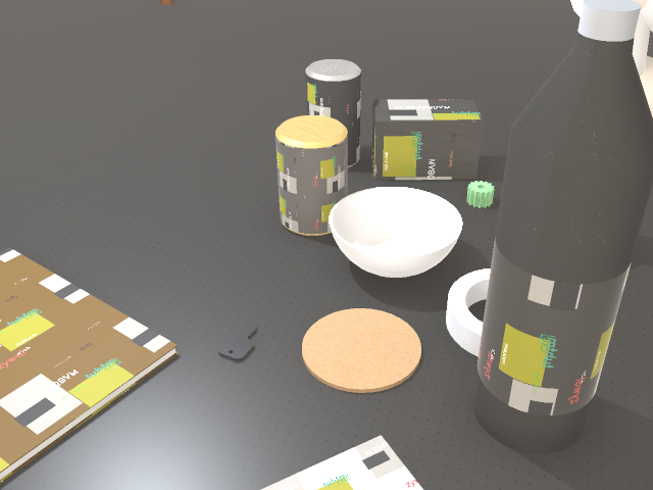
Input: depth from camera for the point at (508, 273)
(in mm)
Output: 451
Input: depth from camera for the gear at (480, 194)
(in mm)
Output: 795
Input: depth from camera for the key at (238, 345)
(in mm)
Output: 611
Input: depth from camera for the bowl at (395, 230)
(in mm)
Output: 749
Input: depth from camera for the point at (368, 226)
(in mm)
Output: 745
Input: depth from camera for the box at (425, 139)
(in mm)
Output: 830
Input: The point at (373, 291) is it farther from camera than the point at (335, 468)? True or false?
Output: true
